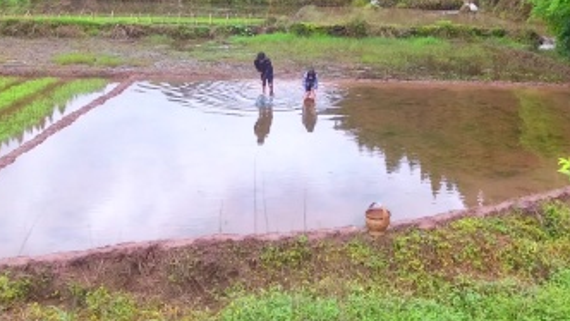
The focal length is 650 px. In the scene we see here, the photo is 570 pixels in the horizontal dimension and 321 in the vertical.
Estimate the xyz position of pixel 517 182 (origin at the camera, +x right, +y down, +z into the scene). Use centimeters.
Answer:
(407, 38, 1132)

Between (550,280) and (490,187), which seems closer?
(550,280)

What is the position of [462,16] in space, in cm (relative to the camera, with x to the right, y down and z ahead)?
(944, -767, 3382)

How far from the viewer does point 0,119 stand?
14712mm

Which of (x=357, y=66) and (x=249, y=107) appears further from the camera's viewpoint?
(x=357, y=66)

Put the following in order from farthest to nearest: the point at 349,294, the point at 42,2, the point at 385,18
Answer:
the point at 42,2
the point at 385,18
the point at 349,294

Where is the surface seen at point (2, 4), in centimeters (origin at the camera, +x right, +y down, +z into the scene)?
(-1727, -959, 3921)

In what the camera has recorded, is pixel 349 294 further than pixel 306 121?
No

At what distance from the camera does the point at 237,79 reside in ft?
64.1

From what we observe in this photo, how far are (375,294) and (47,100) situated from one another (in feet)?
40.2

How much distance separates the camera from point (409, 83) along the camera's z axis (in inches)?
753

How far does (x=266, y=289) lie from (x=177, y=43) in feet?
67.1

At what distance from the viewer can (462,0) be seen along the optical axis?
3831cm

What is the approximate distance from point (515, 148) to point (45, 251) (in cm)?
922

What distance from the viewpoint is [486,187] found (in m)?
11.1

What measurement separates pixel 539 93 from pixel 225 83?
9.07 meters

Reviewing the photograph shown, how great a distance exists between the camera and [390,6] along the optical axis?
37.2 metres

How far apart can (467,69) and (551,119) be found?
6.17 metres

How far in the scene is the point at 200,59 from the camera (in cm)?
2283

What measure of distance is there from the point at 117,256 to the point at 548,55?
20.5 m

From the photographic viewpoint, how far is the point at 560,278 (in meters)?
7.63

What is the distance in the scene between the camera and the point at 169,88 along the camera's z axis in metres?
18.7

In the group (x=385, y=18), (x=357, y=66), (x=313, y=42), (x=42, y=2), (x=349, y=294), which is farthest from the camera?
(x=42, y=2)
